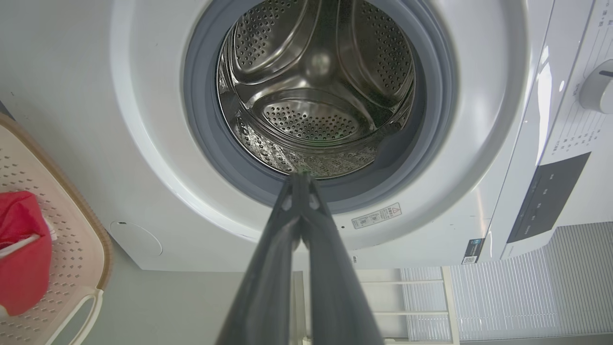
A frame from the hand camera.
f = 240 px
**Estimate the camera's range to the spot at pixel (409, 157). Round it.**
0.33 m

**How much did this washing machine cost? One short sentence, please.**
The photo doesn't show what the washing machine cost, so I can't tell.

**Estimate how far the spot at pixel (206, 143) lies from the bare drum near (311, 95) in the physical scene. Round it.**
0.42 m

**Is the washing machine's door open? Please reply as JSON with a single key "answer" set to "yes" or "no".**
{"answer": "yes"}

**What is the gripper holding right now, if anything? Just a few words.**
Nothing, it looks empty

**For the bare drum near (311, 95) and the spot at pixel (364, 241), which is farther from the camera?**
The bare drum near (311, 95)

